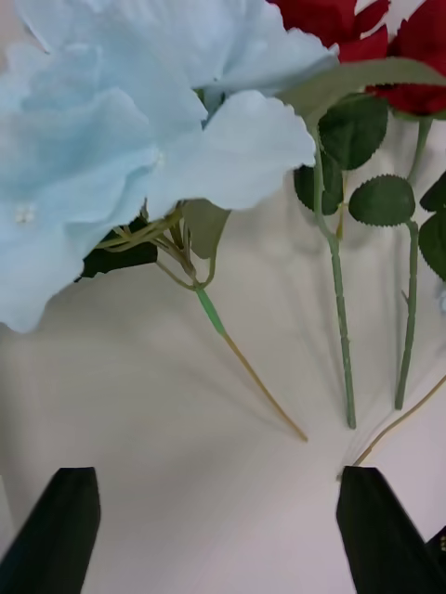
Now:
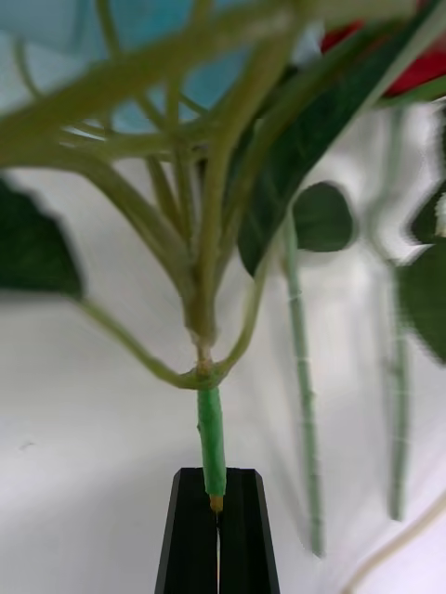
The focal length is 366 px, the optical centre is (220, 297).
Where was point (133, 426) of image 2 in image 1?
[259, 315]
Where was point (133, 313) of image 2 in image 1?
[265, 238]
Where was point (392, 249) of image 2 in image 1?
[413, 216]
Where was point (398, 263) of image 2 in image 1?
[416, 226]
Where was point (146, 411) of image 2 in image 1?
[267, 306]
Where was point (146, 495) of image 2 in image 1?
[261, 364]
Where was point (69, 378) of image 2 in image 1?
[228, 276]
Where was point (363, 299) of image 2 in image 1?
[393, 249]
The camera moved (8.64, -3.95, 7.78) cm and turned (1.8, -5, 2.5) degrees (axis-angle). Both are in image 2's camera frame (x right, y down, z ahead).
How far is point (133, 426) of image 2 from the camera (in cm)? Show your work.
In image 1: (259, 315)
Lens distortion: small
With the camera's turn undone = (259, 315) rotated by (-1.8, 5, -2.5) degrees = (293, 324)
Shift in x = 293 - 133 = 160 px
Pixels from centre = 293 - 220 = 73 px
Depth = (focal length * move right - pixels from centre * move ahead) / shift = (366 * 8.64 - 73 * 7.78) / 160 = (3162.24 - 567.94) / 160 = 2594.3 / 160 = 16.2 cm
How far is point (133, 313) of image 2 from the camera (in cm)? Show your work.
In image 1: (265, 238)
Lens distortion: small
With the camera's turn undone = (265, 238) rotated by (-1.8, 5, -2.5) degrees = (295, 246)
Shift in x = 295 - 133 = 162 px
Pixels from centre = 295 - 220 = 75 px
Depth = (focal length * move right - pixels from centre * move ahead) / shift = (366 * 8.64 - 75 * 7.78) / 162 = (3162.24 - 583.5) / 162 = 2578.74 / 162 = 15.9 cm
